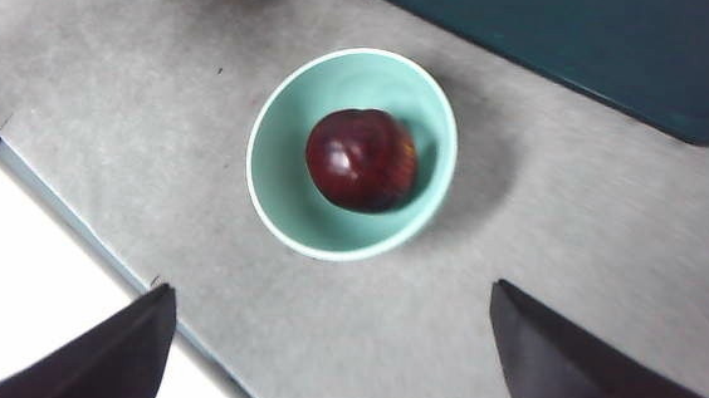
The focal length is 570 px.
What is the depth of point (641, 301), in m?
0.282
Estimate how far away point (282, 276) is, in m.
0.355
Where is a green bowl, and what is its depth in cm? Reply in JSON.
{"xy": [361, 78], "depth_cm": 33.5}
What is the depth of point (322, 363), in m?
0.330
